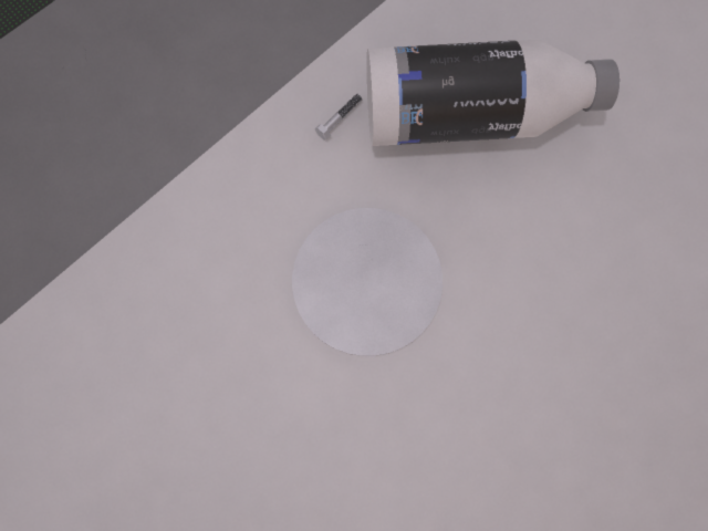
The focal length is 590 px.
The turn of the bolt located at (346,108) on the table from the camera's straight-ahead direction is 44 deg.
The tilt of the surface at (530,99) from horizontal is 39 deg.
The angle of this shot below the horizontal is 78 deg.
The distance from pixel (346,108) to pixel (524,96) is 11.2 centimeters.
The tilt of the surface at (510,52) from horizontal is 20 deg.
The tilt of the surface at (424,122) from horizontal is 60 deg.
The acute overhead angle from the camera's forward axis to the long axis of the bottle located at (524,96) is 87 deg.
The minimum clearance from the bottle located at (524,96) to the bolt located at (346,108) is 0.3 centimeters.
